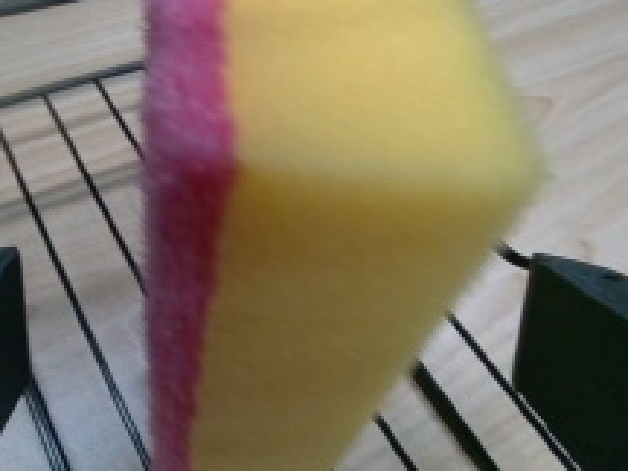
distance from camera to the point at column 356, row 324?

About 0.061m.

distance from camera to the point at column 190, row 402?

About 0.073m.

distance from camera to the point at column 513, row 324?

About 0.219m.

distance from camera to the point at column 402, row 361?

About 0.069m.

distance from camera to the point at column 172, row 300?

About 0.056m.

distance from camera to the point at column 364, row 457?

About 0.181m.

